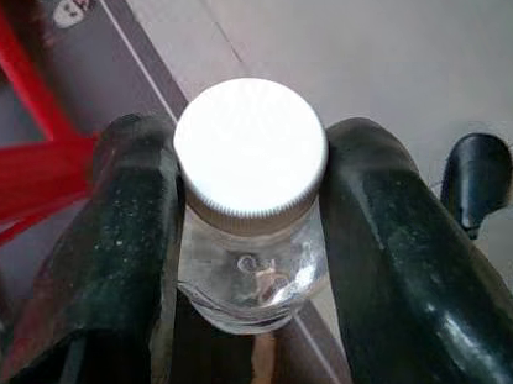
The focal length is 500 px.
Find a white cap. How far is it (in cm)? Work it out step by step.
Position in the image: (249, 140)
Edges: (234, 80), (273, 231)
Size in pixels = sqrt((273 - 234)**2 + (231 - 80)**2) = 156 px
Real size ~ 2.9 cm
Depth = focal length * real size / size in pixels = 500 * 2.9 / 156 = 9.3 cm
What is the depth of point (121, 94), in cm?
70.5
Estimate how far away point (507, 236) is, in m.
0.30
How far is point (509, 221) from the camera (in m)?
0.30
